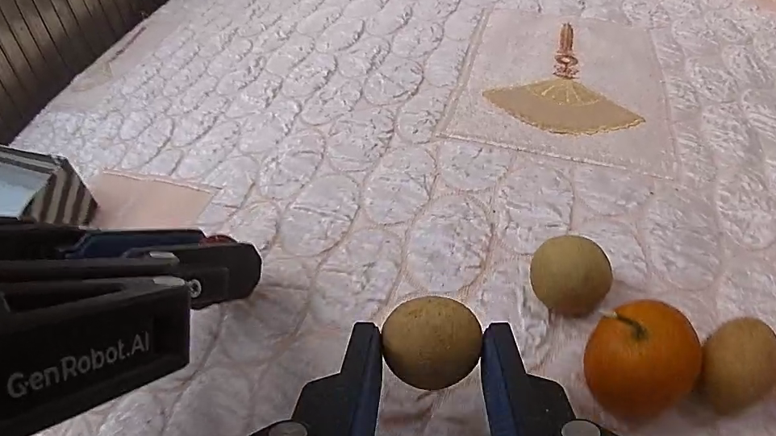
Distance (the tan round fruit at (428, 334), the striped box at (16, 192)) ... 0.317 metres
